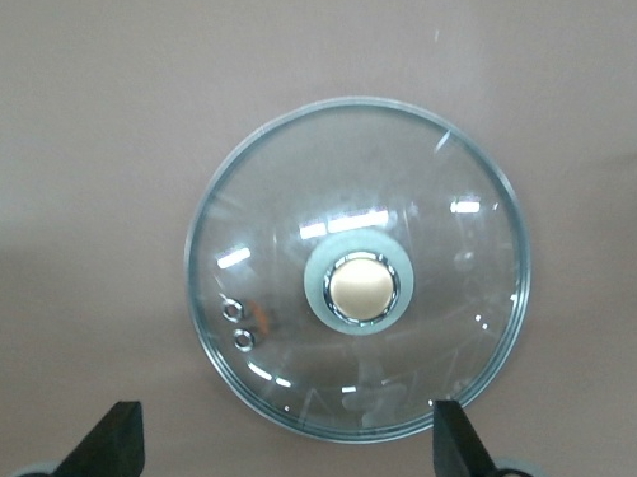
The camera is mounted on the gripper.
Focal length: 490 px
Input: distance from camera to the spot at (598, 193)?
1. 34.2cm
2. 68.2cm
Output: 1
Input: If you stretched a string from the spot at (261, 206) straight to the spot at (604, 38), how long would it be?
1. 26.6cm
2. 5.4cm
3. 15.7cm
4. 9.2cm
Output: 1
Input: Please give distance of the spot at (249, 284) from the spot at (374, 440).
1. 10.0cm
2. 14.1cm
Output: 2
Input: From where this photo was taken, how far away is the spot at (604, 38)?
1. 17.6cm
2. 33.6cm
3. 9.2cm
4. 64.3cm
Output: 2
